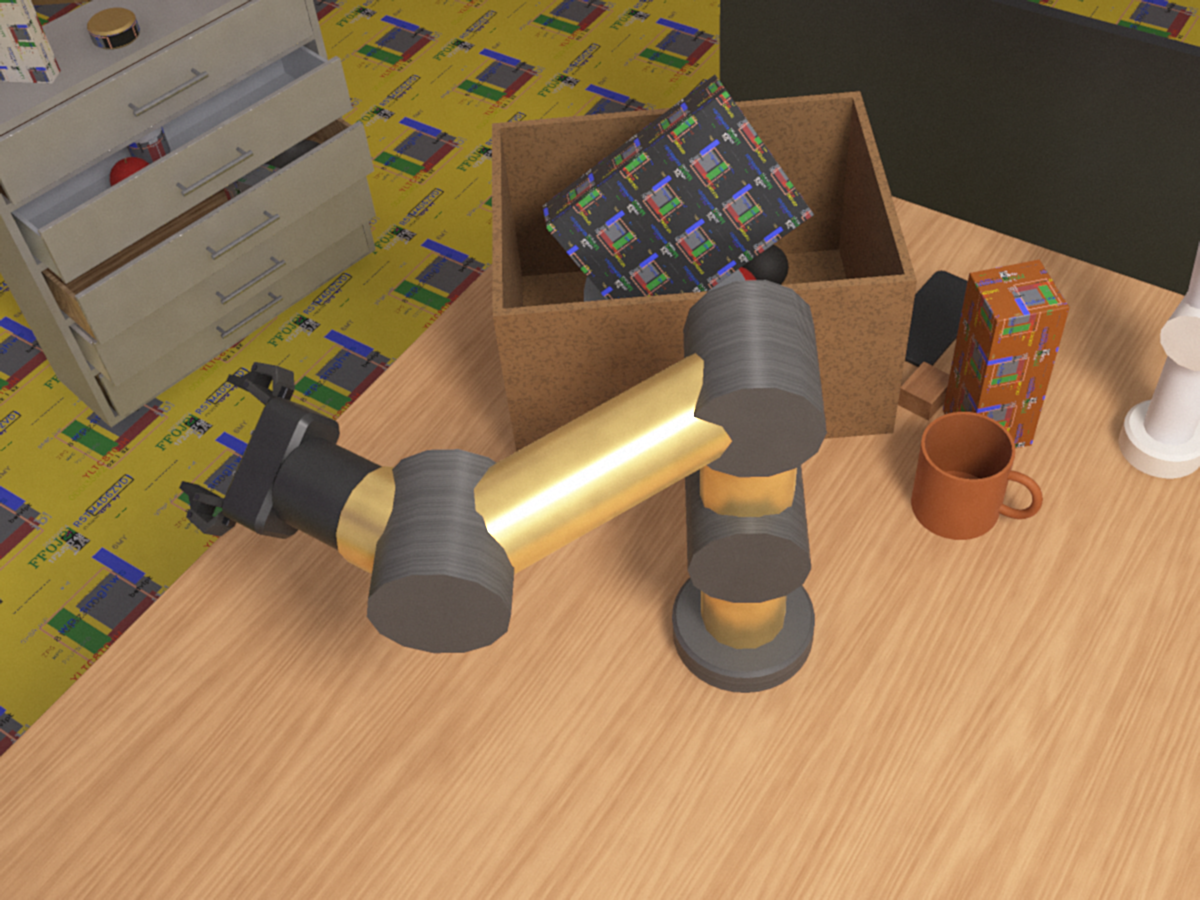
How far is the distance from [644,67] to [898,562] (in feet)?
7.866

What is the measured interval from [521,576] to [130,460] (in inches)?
63.55

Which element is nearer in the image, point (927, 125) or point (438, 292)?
point (927, 125)

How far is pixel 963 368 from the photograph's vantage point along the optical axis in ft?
4.498

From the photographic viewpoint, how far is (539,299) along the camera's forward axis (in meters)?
1.606

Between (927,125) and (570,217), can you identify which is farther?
(927,125)

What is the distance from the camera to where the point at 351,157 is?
107.22 inches

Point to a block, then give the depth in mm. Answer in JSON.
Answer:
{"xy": [924, 391], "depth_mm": 1442}

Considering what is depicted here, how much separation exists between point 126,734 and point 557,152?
0.749 meters

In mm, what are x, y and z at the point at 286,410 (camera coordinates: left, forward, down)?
(237, 1028, -30)

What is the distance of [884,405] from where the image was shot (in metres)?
1.408

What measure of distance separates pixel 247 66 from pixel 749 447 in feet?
6.157

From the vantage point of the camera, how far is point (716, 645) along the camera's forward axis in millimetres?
1248

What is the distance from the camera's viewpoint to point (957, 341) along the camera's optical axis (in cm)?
137.3

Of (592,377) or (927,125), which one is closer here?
(592,377)

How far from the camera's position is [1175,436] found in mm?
1354

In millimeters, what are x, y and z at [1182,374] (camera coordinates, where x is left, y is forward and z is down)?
(-555, 1294, -72)

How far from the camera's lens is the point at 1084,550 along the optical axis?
133.1 centimetres
